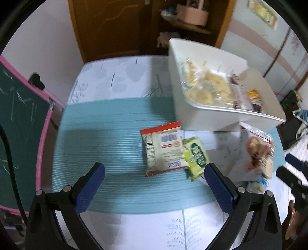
### Which is further into the scene, the spot at (205, 43) or the green packet at pixel (196, 156)?
spot at (205, 43)

### In the actual world, the green packet at pixel (196, 156) is how far from the spot at (150, 129), in cm? Just the number.
9.2

### How much distance lies between the red-edged packet at pixel (163, 151) and the spot at (205, 43), point to point, in cm? Just the number.
91.9

### Distance of the red-edged packet at pixel (163, 151) from the lens, in cm? Just the number.
18.4

### Give the depth of the spot at (66, 205) relative to the camera. I need it in cm. Just the number.
4.5

